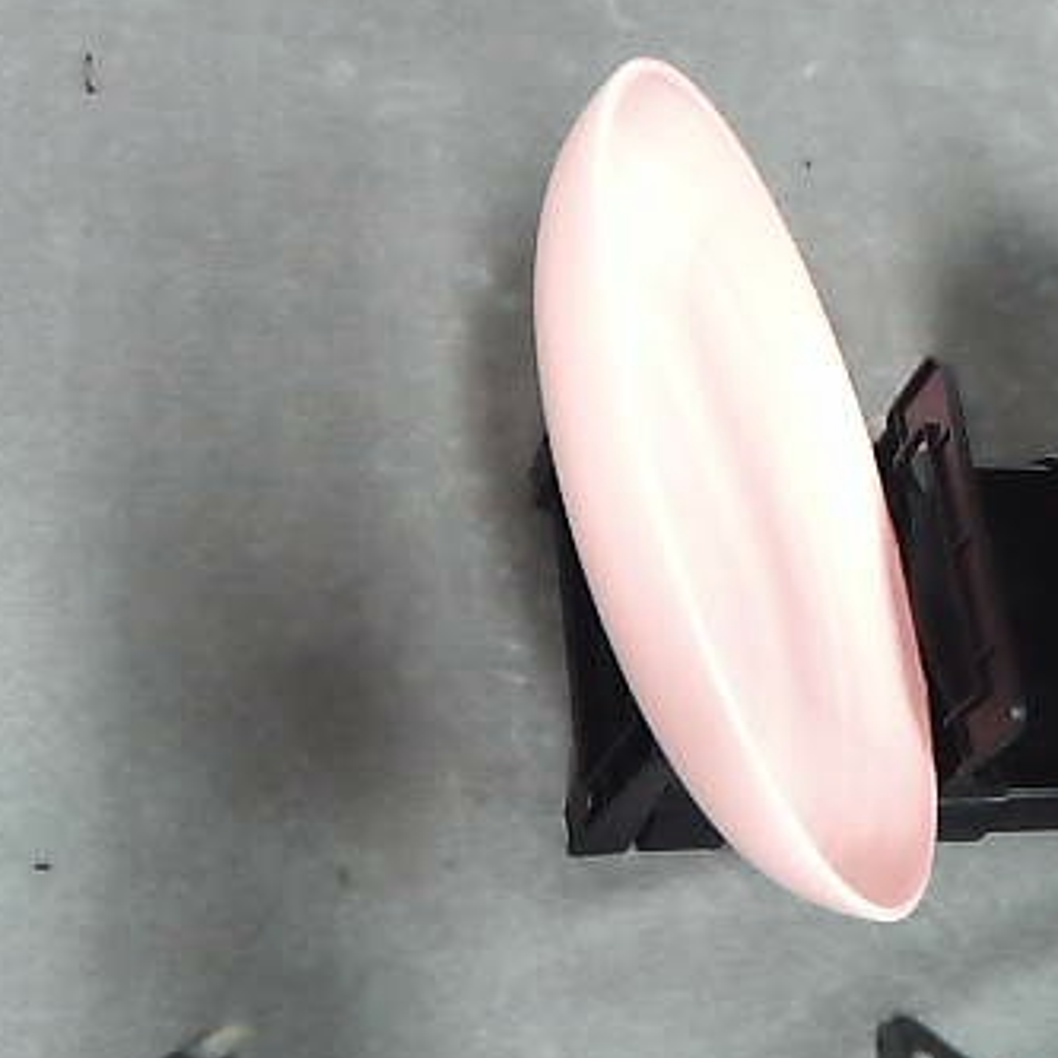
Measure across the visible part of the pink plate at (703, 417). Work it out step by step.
Actual size ~ 17.1 cm
Edges: (613, 73), (830, 907)
Size in the image = sqrt((830 - 613)**2 + (907 - 73)**2) = 862 px
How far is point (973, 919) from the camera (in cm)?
41.1
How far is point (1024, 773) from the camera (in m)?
0.406
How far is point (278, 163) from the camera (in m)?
0.454
